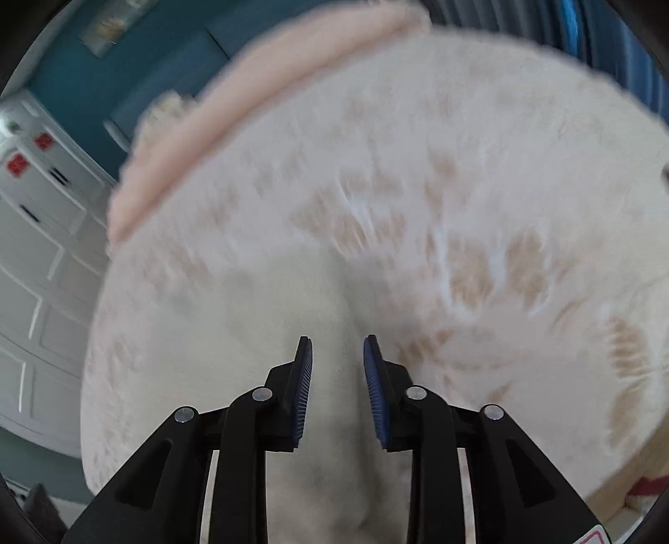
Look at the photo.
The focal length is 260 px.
estimated depth of the spot at (169, 385): 27.5 centimetres
closer to camera (the spot at (481, 352) vs the spot at (486, 108)): The spot at (481, 352)
the spot at (422, 117) vs the spot at (475, 177) closest: The spot at (475, 177)
the spot at (294, 196) depth: 35.6 centimetres
line length the spot at (422, 117) to the spot at (486, 108): 11.1 centimetres
viewer distance to the spot at (213, 231): 41.8 centimetres
the spot at (481, 352) → the spot at (213, 231) length: 43.6 centimetres
